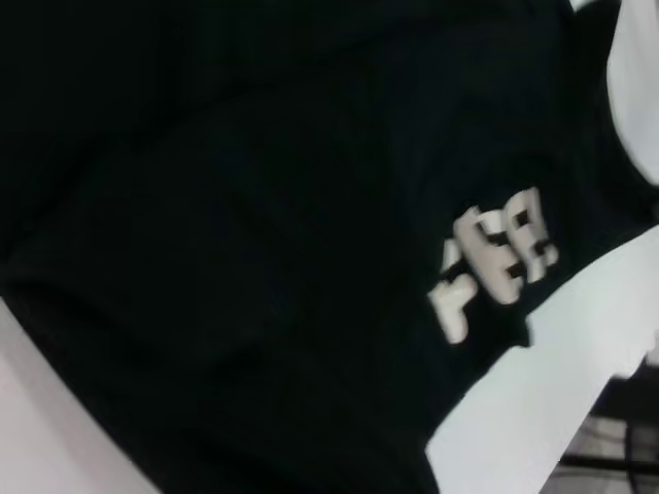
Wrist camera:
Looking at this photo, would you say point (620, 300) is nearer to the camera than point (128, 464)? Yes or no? no
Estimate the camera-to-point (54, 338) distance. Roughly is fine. approx. 20cm
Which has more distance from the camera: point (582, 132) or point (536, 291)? point (582, 132)
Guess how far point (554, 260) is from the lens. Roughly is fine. approx. 44cm
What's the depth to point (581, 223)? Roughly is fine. approx. 47cm
